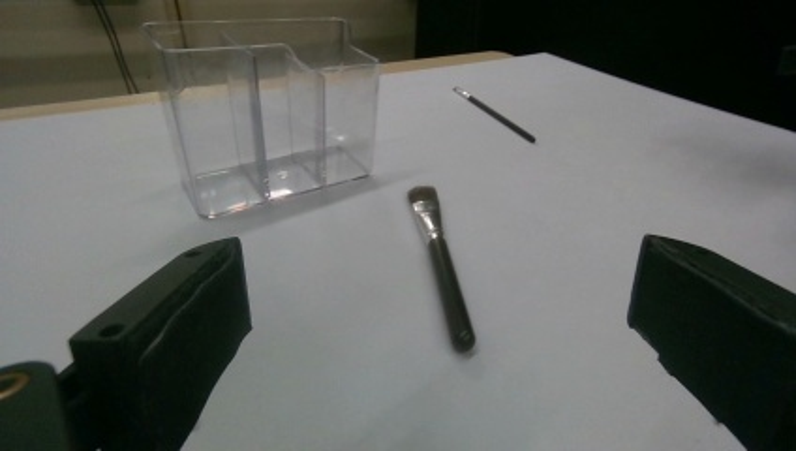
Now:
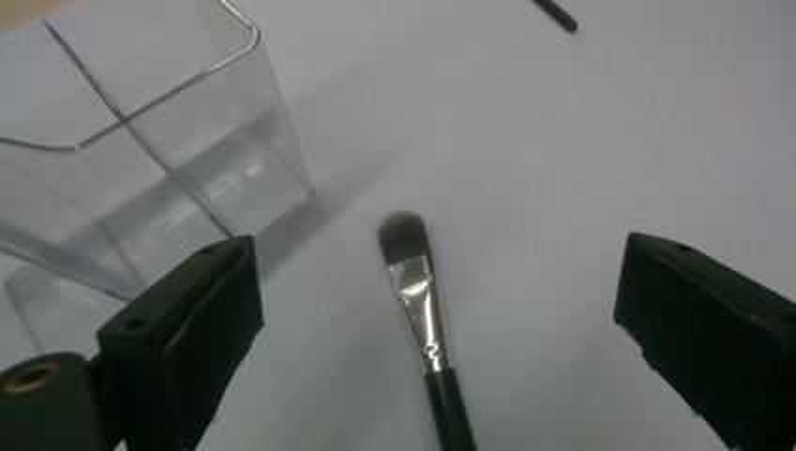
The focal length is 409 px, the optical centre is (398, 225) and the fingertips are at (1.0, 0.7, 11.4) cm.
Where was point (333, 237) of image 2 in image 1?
[378, 194]
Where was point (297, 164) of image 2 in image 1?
[366, 163]
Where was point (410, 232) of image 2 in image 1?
[427, 192]
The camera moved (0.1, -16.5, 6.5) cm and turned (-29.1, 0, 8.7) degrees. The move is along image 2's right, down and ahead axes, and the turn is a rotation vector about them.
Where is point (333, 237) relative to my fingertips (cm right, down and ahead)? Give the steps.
In image 1: (378, 194)
Lens distortion: small
Without the rotation = (378, 194) rotated by (29.1, 0, -8.7) degrees = (351, -40)
Shift in y = -40 - 237 = -277 px
Pixels from centre = -40 - 225 = -265 px
Depth = (focal length · move down - pixels from centre · move ahead) / shift = (409 · (-16.5) - (-265) · 6.5) / (-277) = (-6748.5 - (-1722.5)) / (-277) = -5026 / (-277) = 18.1 cm
Right of the camera = (x - centre x) · depth / focal length = (333 - 398) · 18.1 / 409 = -2.9 cm
Down from the camera = (y - centre y) · depth / focal length = (237 - 225) · 18.1 / 409 = 0.5 cm
Offset = (right, down, depth) - fingertips = (-2.9, 0.5, 18.1) - (1.0, 0.7, 11.4) = (-3.9, -0.2, 6.7) cm
Between the fingers? no
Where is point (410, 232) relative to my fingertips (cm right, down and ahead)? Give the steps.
In image 1: (427, 192)
Lens distortion: small
Without the rotation = (427, 192) rotated by (29.1, 0, -8.7) degrees = (408, -52)
Shift in y = -52 - 232 = -284 px
Pixels from centre = -52 - 225 = -277 px
Depth = (focal length · move down - pixels from centre · move ahead) / shift = (409 · (-16.5) - (-277) · 6.5) / (-284) = (-6748.5 - (-1800.5)) / (-284) = -4948 / (-284) = 17.4 cm
Right of the camera = (x - centre x) · depth / focal length = (410 - 398) · 17.4 / 409 = 0.5 cm
Down from the camera = (y - centre y) · depth / focal length = (232 - 225) · 17.4 / 409 = 0.3 cm
Offset = (right, down, depth) - fingertips = (0.5, 0.3, 17.4) - (1.0, 0.7, 11.4) = (-0.5, -0.4, 6.0) cm
Between the fingers? no
